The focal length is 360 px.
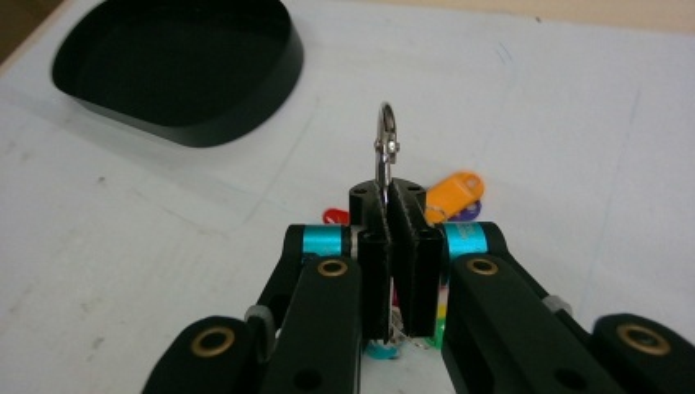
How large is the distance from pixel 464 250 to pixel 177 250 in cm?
23.6

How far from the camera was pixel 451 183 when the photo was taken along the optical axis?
210 mm

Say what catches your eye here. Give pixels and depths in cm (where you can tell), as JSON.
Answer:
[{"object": "black oval tray", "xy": [176, 61], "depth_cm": 35.9}, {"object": "metal key ring", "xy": [386, 138]}]

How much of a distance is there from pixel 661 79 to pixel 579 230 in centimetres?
11.2

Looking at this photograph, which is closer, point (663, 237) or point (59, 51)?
point (663, 237)

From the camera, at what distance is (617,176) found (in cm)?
19.8

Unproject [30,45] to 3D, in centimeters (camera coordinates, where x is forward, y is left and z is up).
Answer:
(52.3, 46.7, 22.3)

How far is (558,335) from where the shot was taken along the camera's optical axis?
0.172 feet

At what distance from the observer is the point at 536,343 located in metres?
0.051

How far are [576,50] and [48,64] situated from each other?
570 millimetres

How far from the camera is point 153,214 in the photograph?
0.926 feet

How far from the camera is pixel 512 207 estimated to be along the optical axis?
0.207 meters

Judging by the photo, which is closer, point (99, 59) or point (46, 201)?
point (46, 201)

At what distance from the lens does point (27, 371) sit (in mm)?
251

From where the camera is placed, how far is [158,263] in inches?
10.26

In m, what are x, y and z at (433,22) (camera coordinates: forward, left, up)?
(0.286, -0.070, 0.141)

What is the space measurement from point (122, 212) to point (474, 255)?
0.305 metres

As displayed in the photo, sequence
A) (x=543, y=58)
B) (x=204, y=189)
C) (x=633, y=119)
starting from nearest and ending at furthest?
(x=633, y=119) < (x=543, y=58) < (x=204, y=189)
